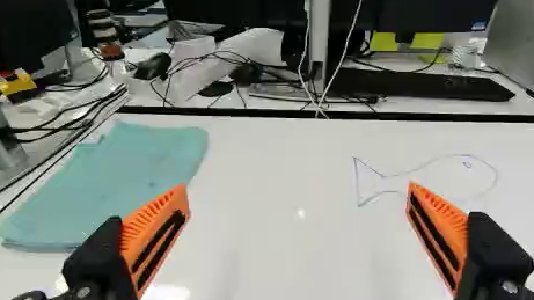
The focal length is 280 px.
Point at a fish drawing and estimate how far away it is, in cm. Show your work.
Location: (460, 177)
Edges: (355, 181), (497, 179)
Size in the image = sqrt((497 - 355)**2 + (181 - 179)**2) = 142 px
True size ~ 23.3 cm
Distance from the camera = focal length * true size / size in the image = 280 * 23.3 / 142 = 45.9 cm
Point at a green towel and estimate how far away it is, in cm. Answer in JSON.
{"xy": [109, 177], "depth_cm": 42.1}
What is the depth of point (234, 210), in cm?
39.2
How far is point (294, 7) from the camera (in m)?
0.643
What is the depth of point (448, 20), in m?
0.646
